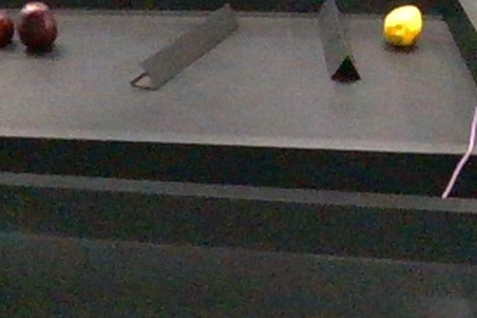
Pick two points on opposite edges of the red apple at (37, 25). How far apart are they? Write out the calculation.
Physical size ~ 9.0 cm
Edges: (37, 2), (37, 51)
Size in pixels = 51 - 2 = 49 px
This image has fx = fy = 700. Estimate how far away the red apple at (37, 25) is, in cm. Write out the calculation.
Depth = focal length * physical size / size in pixels = 700 * 9.0 / 49 = 128.6 cm
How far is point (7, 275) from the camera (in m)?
0.755
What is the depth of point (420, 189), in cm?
83.1
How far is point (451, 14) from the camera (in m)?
1.350
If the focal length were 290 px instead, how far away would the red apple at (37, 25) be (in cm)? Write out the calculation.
Depth = focal length * physical size / size in pixels = 290 * 9.0 / 49 = 53.3 cm
